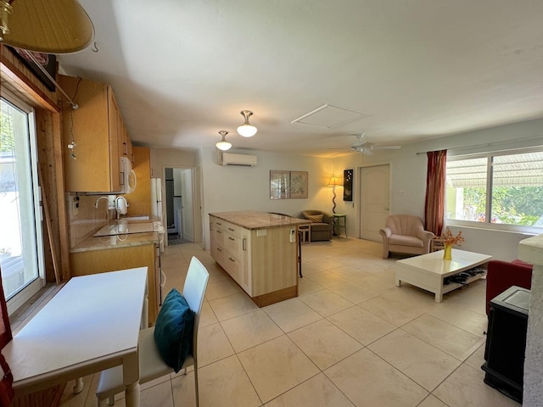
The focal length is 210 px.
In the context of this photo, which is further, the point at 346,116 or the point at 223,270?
the point at 223,270

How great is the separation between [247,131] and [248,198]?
2.87 meters

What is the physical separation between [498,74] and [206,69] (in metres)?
2.52

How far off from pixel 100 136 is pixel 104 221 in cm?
180

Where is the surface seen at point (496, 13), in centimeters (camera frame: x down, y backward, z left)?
(-109, -122, -129)

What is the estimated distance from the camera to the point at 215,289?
2.90 metres

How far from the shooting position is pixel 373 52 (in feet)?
5.09

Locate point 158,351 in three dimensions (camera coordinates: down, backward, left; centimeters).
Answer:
(83, -119, 63)

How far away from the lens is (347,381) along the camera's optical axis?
1470 millimetres

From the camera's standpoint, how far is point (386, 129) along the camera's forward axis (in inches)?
139

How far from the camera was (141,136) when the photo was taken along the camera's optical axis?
3.86 m

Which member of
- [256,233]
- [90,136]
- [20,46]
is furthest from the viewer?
[256,233]

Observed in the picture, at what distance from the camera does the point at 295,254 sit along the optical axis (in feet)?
8.53

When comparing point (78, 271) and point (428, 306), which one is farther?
point (428, 306)

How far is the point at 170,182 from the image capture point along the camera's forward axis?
6.97 meters

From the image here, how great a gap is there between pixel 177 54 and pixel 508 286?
11.0 ft

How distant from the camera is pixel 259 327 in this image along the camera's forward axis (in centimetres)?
207

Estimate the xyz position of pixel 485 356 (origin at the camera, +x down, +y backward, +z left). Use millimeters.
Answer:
(1095, -1521, -1531)

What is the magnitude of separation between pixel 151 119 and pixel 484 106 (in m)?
4.26

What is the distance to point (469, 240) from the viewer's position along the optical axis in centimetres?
376

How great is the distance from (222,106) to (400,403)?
3002 millimetres

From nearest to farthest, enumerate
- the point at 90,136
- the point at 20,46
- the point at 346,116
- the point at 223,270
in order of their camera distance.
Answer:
the point at 20,46, the point at 90,136, the point at 346,116, the point at 223,270

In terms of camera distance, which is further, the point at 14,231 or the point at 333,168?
the point at 333,168
